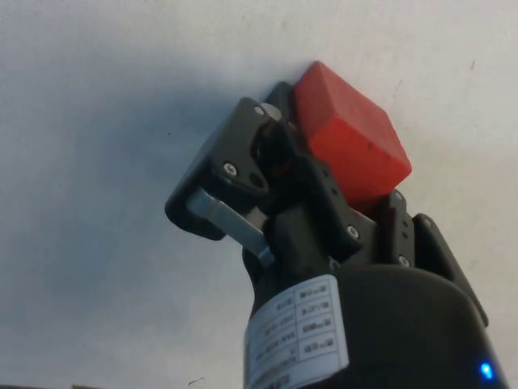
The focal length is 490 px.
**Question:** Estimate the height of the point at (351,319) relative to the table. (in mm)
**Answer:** Its height is 155 mm.

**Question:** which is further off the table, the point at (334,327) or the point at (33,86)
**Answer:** It's the point at (334,327).

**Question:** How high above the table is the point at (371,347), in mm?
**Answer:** It's 163 mm up.

